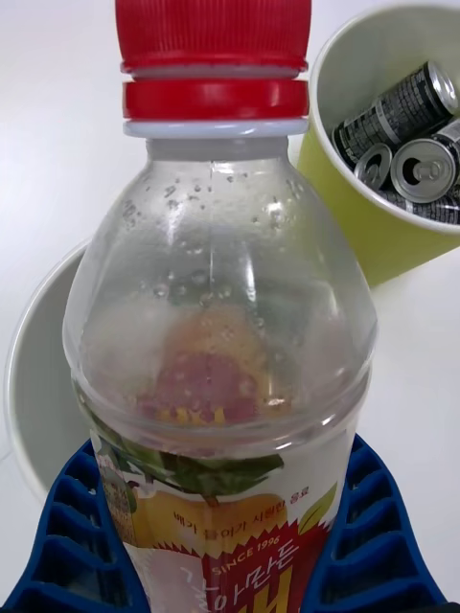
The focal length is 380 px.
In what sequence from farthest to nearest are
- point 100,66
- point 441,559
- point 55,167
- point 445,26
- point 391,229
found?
1. point 100,66
2. point 55,167
3. point 441,559
4. point 445,26
5. point 391,229

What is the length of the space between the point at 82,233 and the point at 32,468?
1.049ft

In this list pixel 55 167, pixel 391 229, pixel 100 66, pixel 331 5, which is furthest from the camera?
pixel 331 5

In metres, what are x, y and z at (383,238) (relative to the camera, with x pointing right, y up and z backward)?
(0.126, 0.056, -0.304)

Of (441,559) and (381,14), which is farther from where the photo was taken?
(441,559)

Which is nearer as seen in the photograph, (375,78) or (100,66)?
(375,78)

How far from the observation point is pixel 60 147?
47.9cm

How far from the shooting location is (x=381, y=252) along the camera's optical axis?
33.1 centimetres

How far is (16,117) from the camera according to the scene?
0.479 meters

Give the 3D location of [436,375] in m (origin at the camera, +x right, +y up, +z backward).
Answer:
(0.254, -0.082, -0.458)

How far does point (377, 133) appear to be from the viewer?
365 millimetres

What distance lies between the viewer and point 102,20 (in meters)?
0.533

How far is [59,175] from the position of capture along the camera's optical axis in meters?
0.471

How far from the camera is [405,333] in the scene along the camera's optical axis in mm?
470

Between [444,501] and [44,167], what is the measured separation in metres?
0.620

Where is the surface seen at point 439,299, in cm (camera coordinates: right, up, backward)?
(27.2, 1.2, -48.4)

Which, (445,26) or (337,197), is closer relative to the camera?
(337,197)

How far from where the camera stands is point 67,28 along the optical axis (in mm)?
521

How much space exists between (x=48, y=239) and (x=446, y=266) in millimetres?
509

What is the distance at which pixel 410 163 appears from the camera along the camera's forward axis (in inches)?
12.37

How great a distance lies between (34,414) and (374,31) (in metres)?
0.387

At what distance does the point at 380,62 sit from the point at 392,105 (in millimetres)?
38

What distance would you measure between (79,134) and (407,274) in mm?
466
